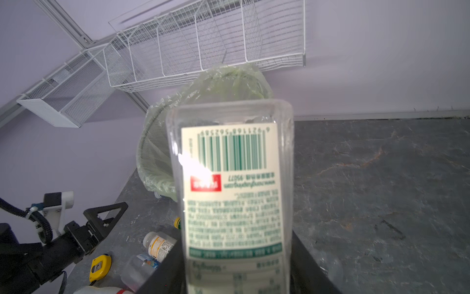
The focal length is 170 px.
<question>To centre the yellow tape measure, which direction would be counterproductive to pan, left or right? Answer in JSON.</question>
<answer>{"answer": "right"}</answer>
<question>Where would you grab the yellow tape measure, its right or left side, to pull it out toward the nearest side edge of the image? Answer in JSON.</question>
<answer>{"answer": "left"}</answer>
